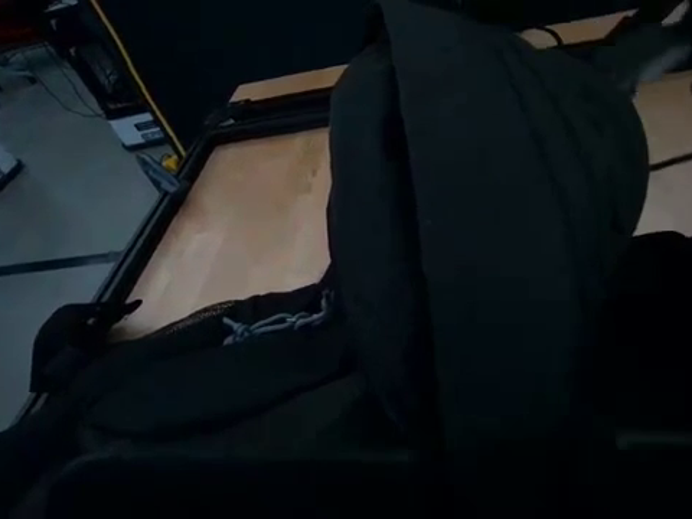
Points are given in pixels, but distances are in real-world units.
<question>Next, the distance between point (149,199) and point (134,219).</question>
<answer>0.15m</answer>
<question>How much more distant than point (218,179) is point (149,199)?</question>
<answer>1.86m</answer>
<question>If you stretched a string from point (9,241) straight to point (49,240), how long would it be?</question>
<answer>0.27m</answer>
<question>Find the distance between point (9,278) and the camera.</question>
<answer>2.29m</answer>
